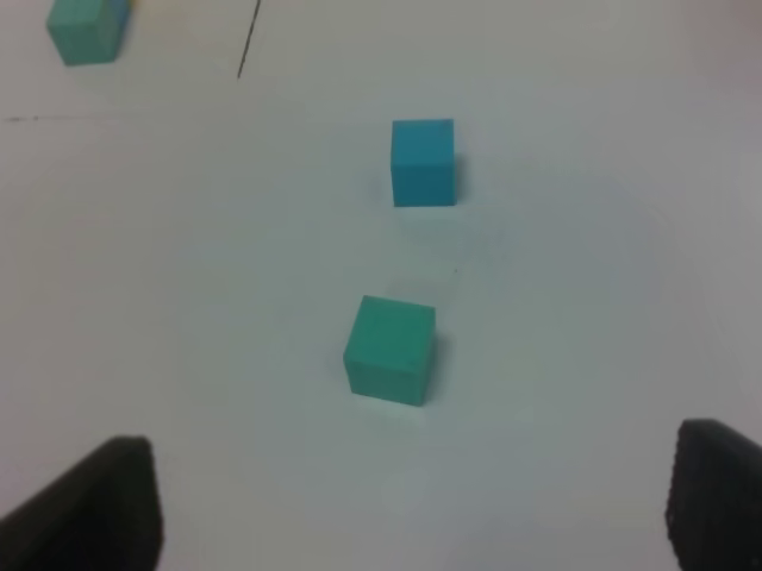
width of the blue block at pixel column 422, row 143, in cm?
3.8 cm wide.
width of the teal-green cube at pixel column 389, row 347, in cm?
4.3 cm wide.
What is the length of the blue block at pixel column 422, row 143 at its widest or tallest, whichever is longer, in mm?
I'd say 54 mm.
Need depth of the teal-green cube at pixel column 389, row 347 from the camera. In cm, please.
It's 36.5 cm away.
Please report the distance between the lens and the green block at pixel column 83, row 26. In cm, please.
Somewhere near 56.6 cm.
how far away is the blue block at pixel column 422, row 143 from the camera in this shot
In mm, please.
The blue block at pixel column 422, row 143 sits about 459 mm away.
